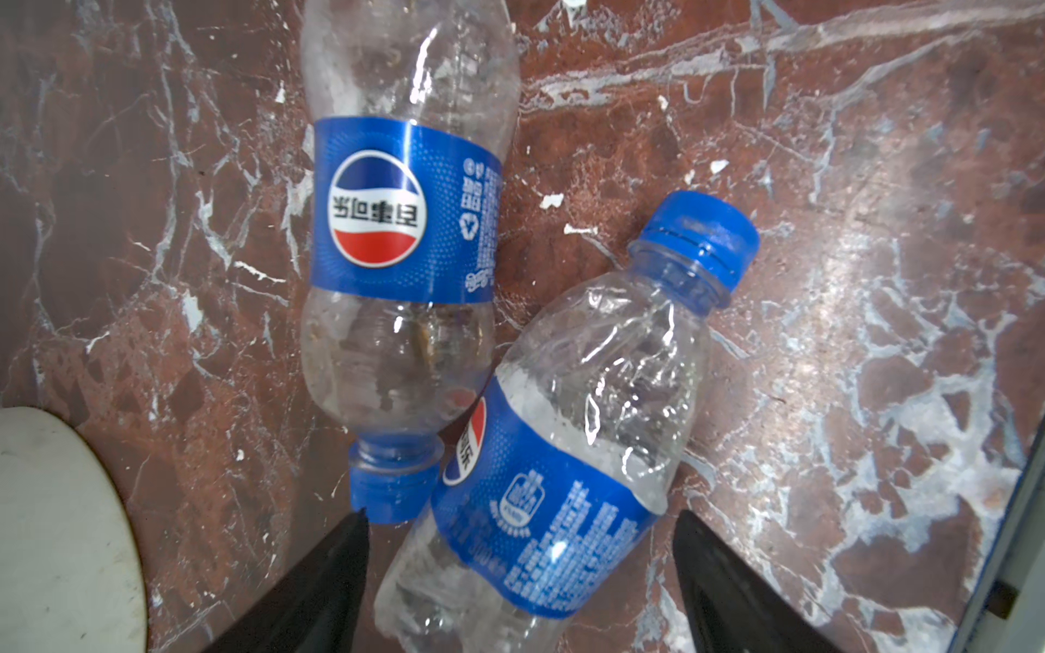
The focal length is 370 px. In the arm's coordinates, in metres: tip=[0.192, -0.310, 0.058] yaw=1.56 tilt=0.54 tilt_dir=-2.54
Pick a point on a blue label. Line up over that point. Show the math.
Blue label: at (408, 186)
Going straight down, the gripper lands at: (521, 530)
Error right in the picture ≈ -0.026 m
Error up in the picture ≈ 0.084 m
Picture right, in the arm's axes = (cos(yaw), sin(yaw)) = (cos(1.56), sin(1.56)) = (0.011, 1.000)
Picture up, in the arm's axes = (-sin(yaw), cos(yaw)) = (-1.000, 0.011)
Move = error right × picture right + error up × picture up = -0.026 × (0.011, 1.000) + 0.084 × (-1.000, 0.011) = (-0.084, -0.025) m
New position = tip + move = (0.192, -0.310) + (-0.084, -0.025) = (0.108, -0.335) m
Distance to move = √((-0.084)² + (-0.025)²) = 0.088 m
Lined up to begin with (within 0.02 m)? 0.088 ≥ 0.02, so no
